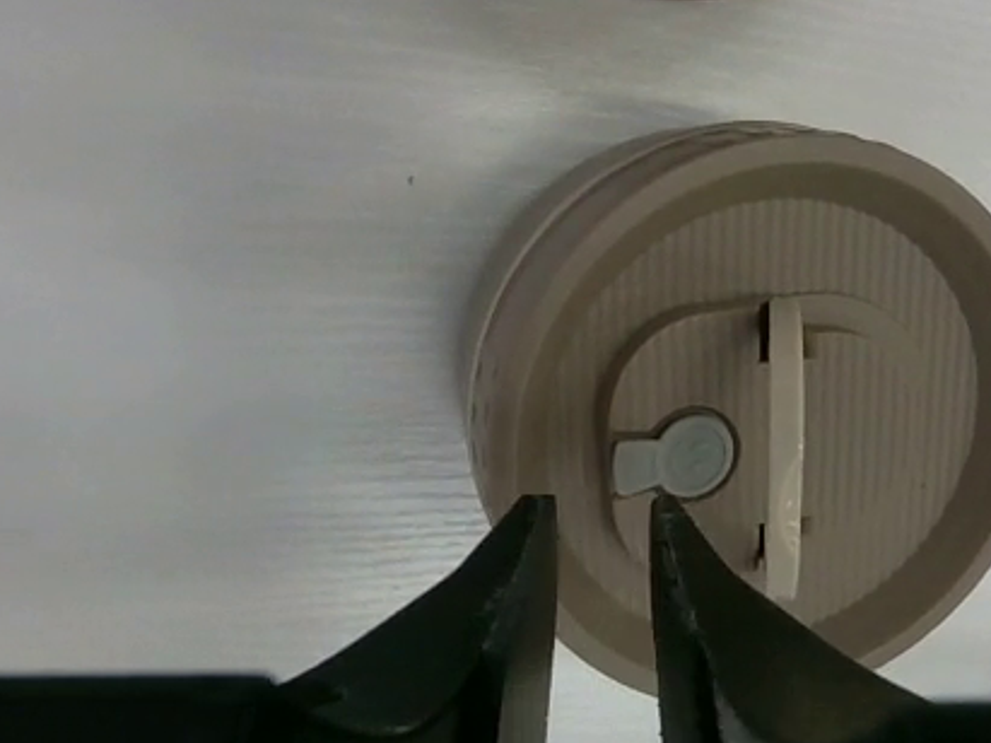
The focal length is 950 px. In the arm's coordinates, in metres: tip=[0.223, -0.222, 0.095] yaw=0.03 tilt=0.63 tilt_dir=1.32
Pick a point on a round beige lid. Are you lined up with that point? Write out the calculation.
Round beige lid: at (767, 324)
Going straight down, the gripper lands at: (572, 470)
Gap right in the image ≈ 0.037 m
Gap up in the image ≈ 0.026 m
Image right, in the arm's axes = (cos(yaw), sin(yaw)) = (cos(0.03), sin(0.03)) = (1.000, 0.030)
Image up, in the arm's axes = (-sin(yaw), cos(yaw)) = (-0.030, 1.000)
Move = gap right * image right + gap up * image up = 0.037 * (1.000, 0.030) + 0.026 * (-0.030, 1.000) = (0.036, 0.027) m
Goal = tip + move = (0.223, -0.222) + (0.036, 0.027) = (0.259, -0.195) m
Distance to move = sqrt(0.036^2 + 0.027^2) = 0.045 m
Lined up (within 0.02 m)? 0.045 >= 0.02, so no
